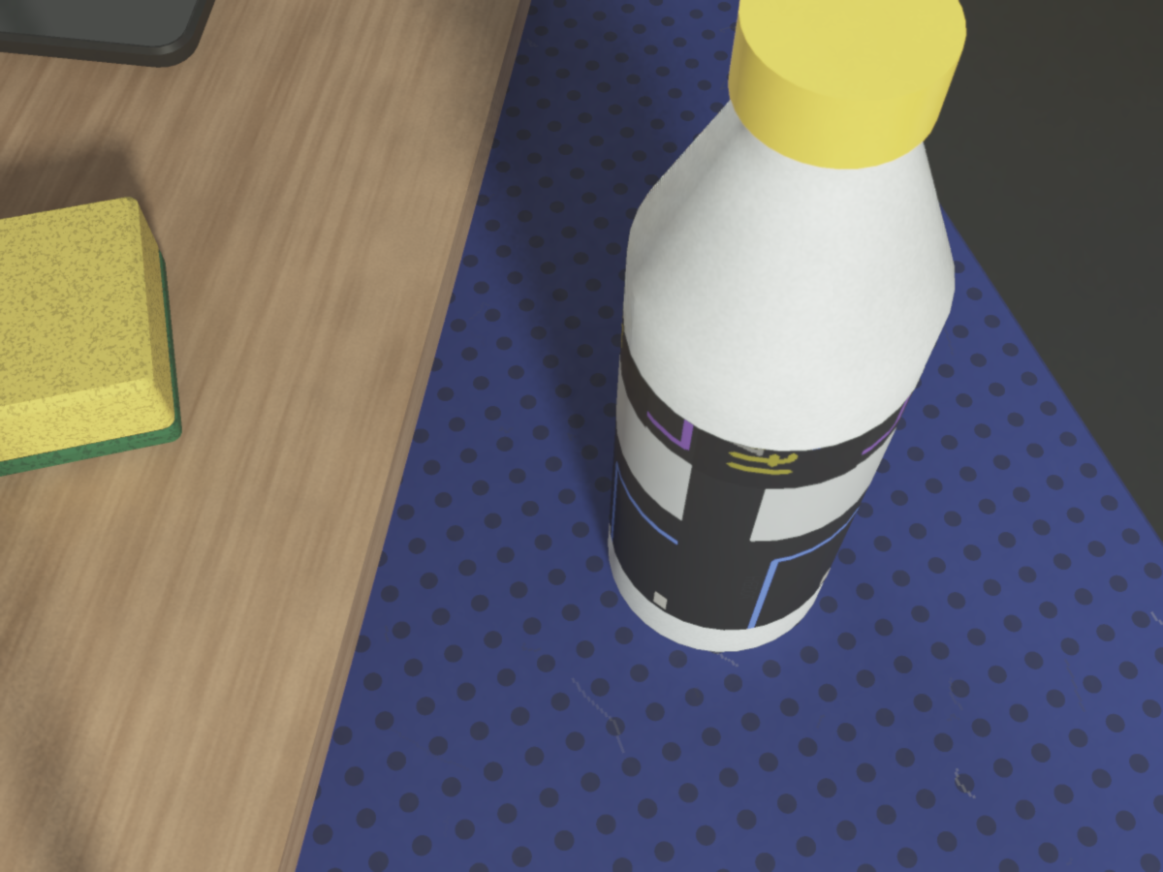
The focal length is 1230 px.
the point at (1149, 732) z-depth (mm): 292
the bottle seen at (779, 315) z-depth (mm): 187
the point at (291, 65) z-depth (mm): 375
the point at (65, 107) z-depth (mm): 366
the point at (1059, 358) z-depth (mm): 1417
the point at (855, 440) z-depth (mm): 213
